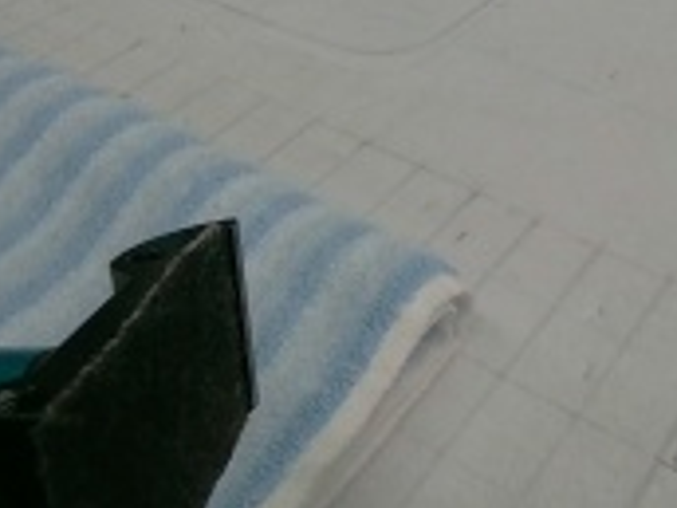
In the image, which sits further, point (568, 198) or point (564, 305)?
point (568, 198)

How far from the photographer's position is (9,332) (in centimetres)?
21.5

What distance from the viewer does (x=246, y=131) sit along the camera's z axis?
26.3 centimetres

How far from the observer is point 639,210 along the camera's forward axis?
22.1 cm

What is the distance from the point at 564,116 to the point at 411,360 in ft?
0.33

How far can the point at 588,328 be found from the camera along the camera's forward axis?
0.646 feet

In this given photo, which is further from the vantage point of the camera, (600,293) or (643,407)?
(600,293)

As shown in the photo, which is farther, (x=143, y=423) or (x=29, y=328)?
(x=29, y=328)

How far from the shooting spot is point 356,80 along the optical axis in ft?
0.91

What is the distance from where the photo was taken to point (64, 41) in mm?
307

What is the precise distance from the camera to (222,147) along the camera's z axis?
257mm

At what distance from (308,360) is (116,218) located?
76mm

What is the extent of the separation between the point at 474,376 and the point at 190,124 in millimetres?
125

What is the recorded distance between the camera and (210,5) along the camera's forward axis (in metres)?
0.32

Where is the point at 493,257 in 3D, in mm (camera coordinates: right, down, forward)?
(40, 1, 217)

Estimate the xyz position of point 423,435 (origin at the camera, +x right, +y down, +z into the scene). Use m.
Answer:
(0.019, 0.039, 0.184)

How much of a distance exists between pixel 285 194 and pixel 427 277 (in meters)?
0.05

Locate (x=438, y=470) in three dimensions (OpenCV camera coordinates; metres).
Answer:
(0.021, 0.045, 0.178)

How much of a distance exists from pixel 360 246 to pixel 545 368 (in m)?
0.05

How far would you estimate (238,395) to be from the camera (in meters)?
0.11

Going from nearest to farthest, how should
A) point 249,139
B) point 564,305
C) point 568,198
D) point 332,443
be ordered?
1. point 332,443
2. point 564,305
3. point 568,198
4. point 249,139

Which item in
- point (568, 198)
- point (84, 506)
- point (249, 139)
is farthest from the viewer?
point (249, 139)

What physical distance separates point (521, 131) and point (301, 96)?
7.0 cm
